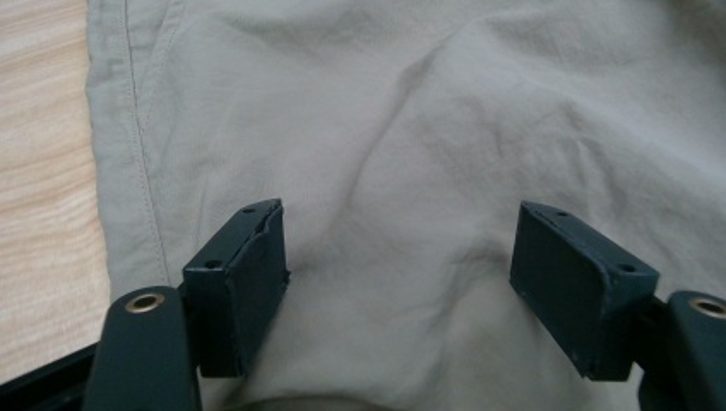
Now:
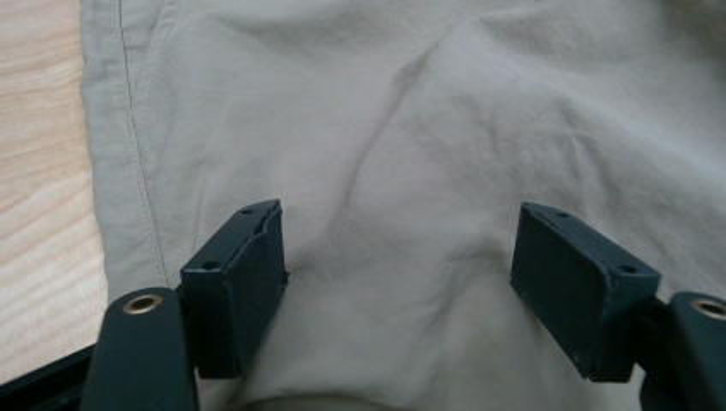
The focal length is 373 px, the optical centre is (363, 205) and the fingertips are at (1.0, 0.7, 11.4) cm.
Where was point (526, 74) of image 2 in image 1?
[681, 241]
